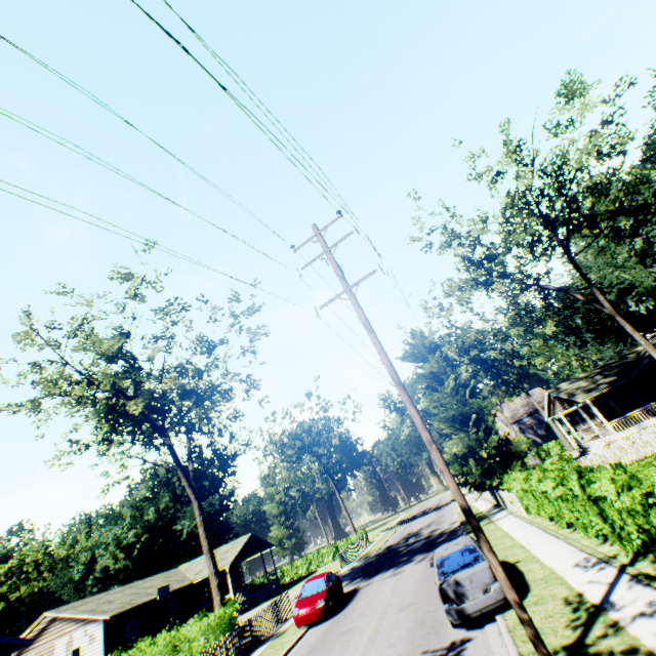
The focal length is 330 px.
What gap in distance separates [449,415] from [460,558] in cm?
1934

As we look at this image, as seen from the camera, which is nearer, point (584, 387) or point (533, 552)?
point (533, 552)

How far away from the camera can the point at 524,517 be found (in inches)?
721

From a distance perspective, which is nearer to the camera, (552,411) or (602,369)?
(602,369)

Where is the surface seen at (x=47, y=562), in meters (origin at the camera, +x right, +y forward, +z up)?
(-46.37, 54.25, -38.74)

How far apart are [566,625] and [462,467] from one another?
1945 centimetres

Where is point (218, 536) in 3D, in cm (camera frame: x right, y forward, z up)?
(-1761, 5291, -3365)

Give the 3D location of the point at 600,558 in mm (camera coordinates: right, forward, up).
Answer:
(7597, 9156, -6424)

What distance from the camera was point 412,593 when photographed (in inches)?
555

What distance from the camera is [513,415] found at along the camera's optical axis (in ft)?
214

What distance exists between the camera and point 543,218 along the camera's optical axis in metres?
23.9

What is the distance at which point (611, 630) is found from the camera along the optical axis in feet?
19.9

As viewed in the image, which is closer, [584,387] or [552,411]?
[584,387]

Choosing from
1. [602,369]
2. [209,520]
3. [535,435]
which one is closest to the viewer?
[602,369]

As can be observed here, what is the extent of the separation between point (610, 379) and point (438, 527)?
2057cm

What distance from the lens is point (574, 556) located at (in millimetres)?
10078

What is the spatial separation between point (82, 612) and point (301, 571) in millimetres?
26854

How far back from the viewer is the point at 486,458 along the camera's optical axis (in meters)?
25.5

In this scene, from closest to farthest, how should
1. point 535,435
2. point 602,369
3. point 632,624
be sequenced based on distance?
point 632,624 → point 602,369 → point 535,435

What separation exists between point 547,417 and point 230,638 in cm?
3771

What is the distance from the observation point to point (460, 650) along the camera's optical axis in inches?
314

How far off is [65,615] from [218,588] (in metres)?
18.4

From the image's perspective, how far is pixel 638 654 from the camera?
17.2 feet
